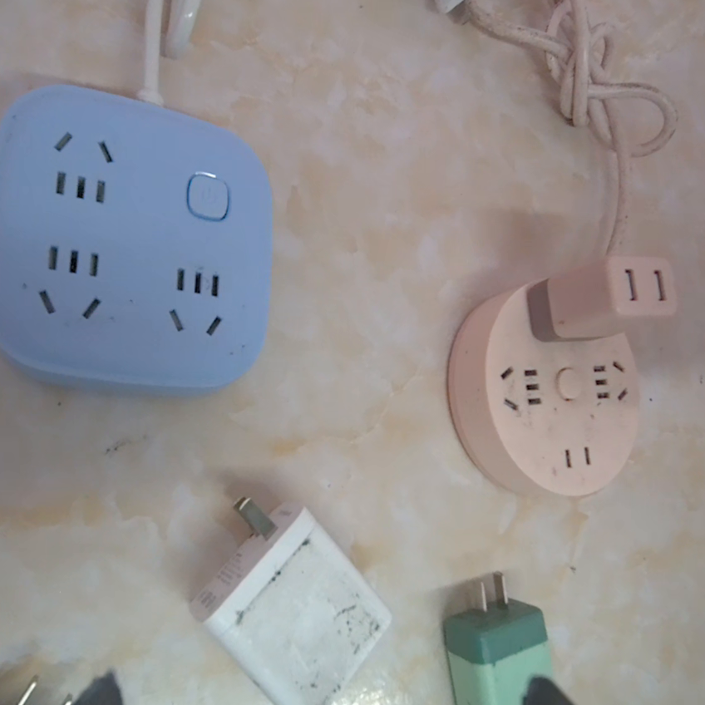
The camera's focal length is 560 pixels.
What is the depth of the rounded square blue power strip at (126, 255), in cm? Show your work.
Real span ≈ 9.9 cm
Edge pixels: (111, 388), (144, 103)
Apparent span = √((144 - 111)² + (388 - 103)²) = 287 px
Distance = focal length · real span / apparent span = 560 · 9.9 / 287 = 19.3 cm
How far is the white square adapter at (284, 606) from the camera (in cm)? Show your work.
Real span ≈ 5.2 cm
Edge pixels: (231, 654), (344, 552)
Apparent span = √((344 - 231)² + (654 - 552)²) = 152 px
Distance = focal length · real span / apparent span = 560 · 5.2 / 152 = 19.2 cm
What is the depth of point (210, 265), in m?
0.206
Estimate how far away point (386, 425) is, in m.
0.261
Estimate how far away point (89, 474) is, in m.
0.209
